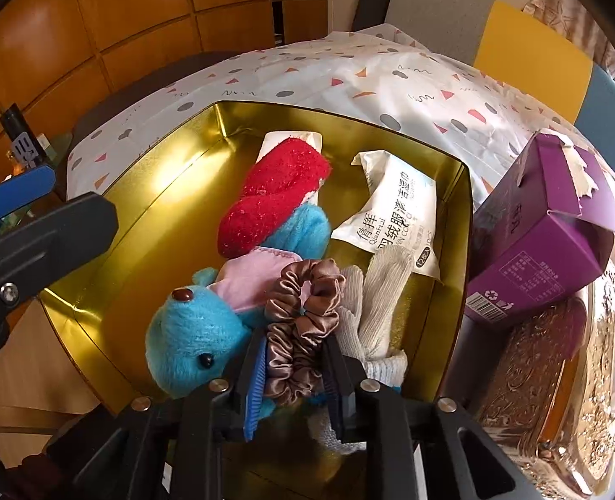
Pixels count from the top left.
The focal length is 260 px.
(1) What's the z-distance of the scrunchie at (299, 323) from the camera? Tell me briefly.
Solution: Estimated at 0.107 meters.
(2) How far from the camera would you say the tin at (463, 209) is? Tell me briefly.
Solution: 0.170 meters, roughly.
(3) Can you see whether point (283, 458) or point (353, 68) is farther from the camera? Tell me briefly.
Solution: Point (353, 68), I'd say.
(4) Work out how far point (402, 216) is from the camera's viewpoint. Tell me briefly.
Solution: Estimated at 0.170 meters.
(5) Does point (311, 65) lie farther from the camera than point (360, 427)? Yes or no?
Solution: yes
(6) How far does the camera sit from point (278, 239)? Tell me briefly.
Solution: Its depth is about 0.165 meters.
